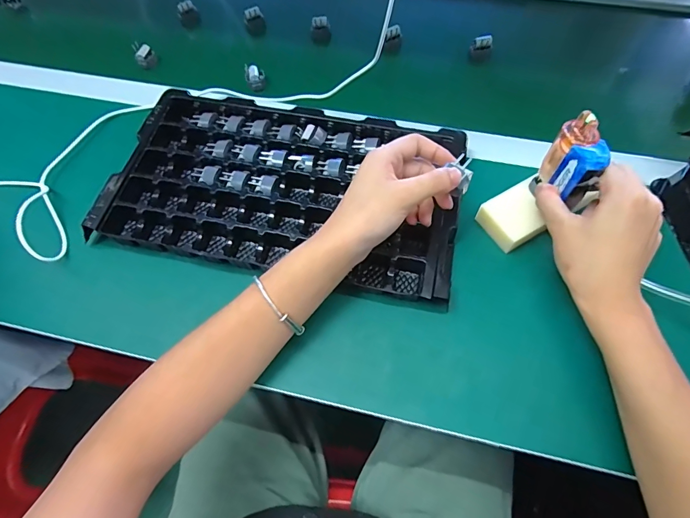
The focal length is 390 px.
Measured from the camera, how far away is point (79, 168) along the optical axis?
455 millimetres

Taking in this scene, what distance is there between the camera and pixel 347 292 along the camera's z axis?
380mm

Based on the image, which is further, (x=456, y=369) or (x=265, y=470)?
(x=265, y=470)

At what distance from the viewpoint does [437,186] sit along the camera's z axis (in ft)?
1.039

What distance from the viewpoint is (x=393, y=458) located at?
19.06 inches

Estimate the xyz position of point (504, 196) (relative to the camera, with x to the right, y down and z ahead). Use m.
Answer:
(0.161, -0.063, 0.395)

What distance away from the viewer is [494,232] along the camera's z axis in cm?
39.4

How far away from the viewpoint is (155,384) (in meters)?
0.295

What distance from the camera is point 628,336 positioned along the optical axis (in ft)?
0.962

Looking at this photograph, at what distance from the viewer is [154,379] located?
0.298 meters

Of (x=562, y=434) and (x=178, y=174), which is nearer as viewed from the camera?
(x=562, y=434)

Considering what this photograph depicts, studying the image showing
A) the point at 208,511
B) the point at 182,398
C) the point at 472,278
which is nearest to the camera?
the point at 182,398

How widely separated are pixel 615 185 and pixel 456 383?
206 millimetres

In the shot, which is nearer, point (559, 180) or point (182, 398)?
point (182, 398)

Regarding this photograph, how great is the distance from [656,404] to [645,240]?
0.404 feet

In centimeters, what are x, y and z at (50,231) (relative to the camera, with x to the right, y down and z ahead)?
(-29.8, -2.8, 39.8)

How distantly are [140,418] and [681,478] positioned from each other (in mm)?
372

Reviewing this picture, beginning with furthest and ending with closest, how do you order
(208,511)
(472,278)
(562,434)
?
(208,511) → (472,278) → (562,434)

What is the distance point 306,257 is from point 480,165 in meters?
0.251

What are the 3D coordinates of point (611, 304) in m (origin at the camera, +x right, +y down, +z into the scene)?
(0.208, 0.036, 0.306)

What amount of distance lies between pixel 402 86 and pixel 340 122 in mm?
215

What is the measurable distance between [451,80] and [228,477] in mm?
620

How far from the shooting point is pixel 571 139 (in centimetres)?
33.5
